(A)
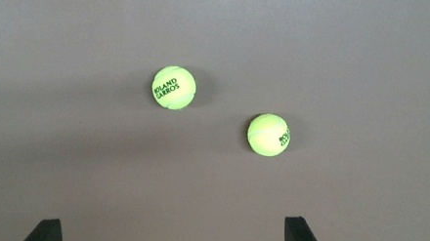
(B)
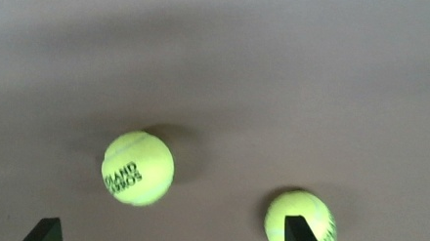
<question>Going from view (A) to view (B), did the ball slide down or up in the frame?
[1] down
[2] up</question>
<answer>1</answer>
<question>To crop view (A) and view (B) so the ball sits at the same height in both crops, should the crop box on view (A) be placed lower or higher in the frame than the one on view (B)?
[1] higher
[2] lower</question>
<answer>1</answer>
